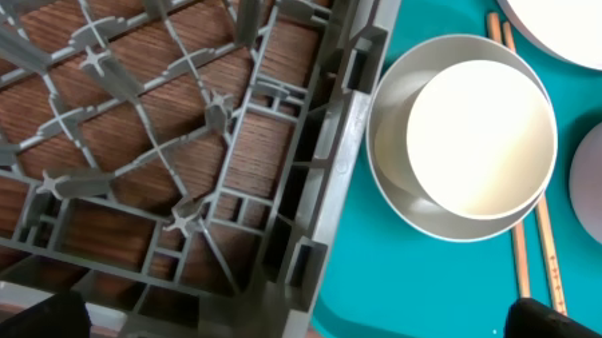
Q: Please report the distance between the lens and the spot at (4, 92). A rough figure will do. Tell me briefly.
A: 10in from the camera.
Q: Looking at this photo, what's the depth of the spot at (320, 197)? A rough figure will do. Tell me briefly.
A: 7in or so.
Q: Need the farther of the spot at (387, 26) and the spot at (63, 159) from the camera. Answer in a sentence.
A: That's the spot at (63, 159).
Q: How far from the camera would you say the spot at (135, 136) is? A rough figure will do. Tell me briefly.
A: About 10in.
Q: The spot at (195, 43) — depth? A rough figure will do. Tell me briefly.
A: Looks like 11in.
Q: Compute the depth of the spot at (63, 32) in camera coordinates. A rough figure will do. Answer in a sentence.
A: I'd estimate 10in.
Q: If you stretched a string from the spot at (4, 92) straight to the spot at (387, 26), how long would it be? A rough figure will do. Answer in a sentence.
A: It comes to 9in.
